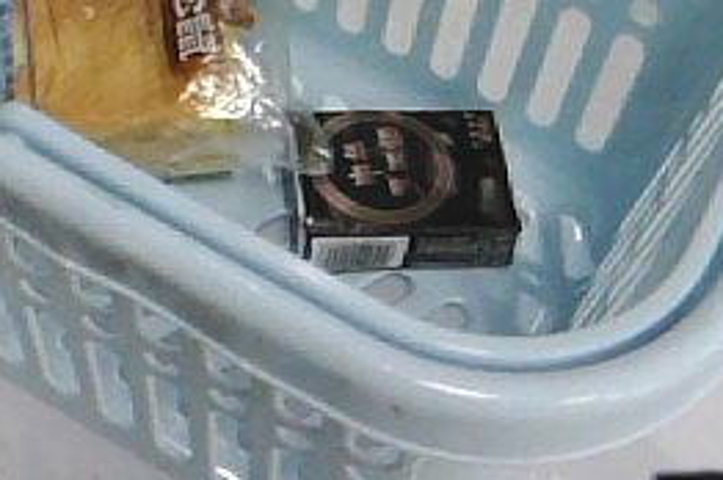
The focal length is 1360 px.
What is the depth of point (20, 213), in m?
0.254
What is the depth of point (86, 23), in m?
0.431
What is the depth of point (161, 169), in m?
0.444
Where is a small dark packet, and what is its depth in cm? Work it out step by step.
Location: (407, 188)
Edges: (296, 191), (509, 191)
Apparent size = 509 - 296 = 213 px
Physical size ≈ 7.0 cm
Depth = focal length * physical size / apparent size = 1360 * 7.0 / 213 = 44.7 cm
